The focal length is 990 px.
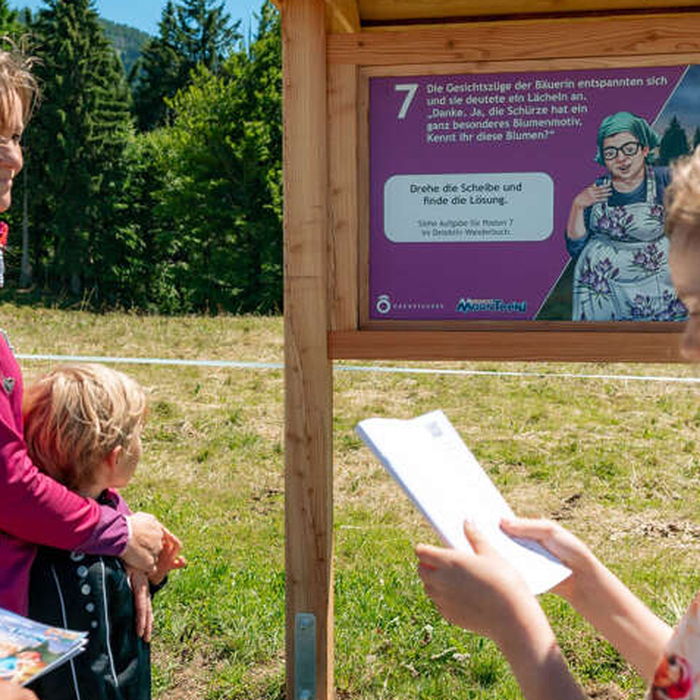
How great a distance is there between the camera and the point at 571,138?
10.6ft

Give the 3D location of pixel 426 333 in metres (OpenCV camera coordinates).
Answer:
(0.25, -0.05, 3.27)

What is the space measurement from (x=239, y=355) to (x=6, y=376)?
10604 millimetres

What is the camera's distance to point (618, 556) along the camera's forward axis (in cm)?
530

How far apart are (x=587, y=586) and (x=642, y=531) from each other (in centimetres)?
429

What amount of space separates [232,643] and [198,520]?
1891mm

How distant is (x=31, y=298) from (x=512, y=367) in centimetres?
3110

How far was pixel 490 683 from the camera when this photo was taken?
3779 millimetres

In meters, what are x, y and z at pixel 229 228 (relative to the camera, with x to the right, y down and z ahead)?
(-4.71, -4.76, 38.66)

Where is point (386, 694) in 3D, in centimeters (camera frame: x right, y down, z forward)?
(13, 127, 368)

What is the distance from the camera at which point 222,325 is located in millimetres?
16105

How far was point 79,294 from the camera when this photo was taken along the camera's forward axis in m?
42.7

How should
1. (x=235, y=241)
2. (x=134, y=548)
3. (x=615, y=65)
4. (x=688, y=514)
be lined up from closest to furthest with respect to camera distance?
(x=134, y=548) < (x=615, y=65) < (x=688, y=514) < (x=235, y=241)

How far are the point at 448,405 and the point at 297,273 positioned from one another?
229 inches

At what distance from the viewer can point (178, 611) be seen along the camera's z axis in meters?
4.38

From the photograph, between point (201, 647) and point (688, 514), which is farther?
point (688, 514)

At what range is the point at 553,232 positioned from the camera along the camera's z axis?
325 centimetres

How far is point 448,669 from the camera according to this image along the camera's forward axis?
3.87 metres

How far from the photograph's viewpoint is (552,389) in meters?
9.47

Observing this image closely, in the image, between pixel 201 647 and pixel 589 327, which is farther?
pixel 201 647

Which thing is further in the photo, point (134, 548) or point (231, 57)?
point (231, 57)

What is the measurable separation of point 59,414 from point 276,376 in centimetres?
861

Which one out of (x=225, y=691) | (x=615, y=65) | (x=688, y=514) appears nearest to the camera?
(x=615, y=65)
